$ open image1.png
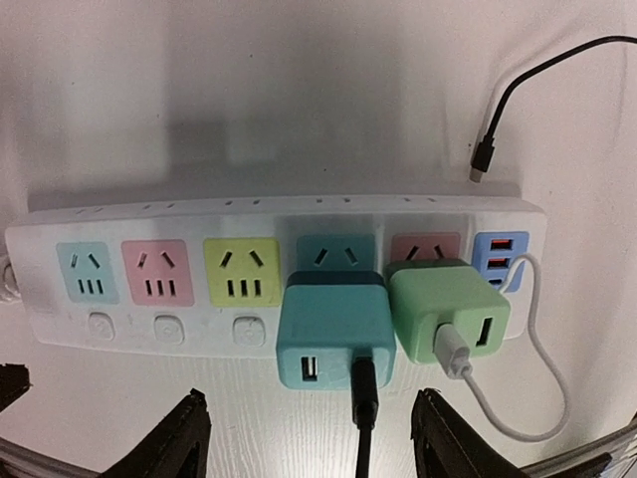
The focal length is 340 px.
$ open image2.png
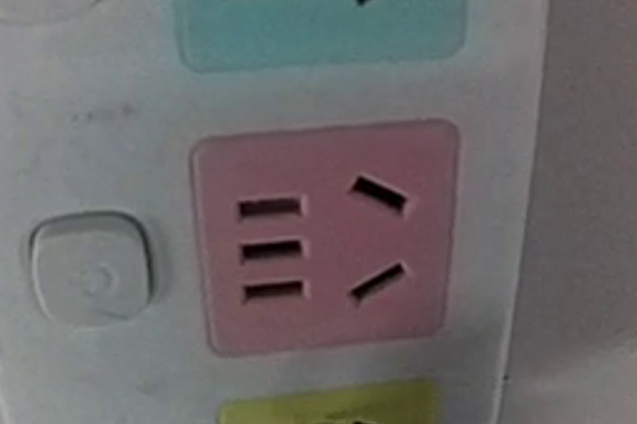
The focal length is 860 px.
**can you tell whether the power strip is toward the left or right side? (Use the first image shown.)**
Left

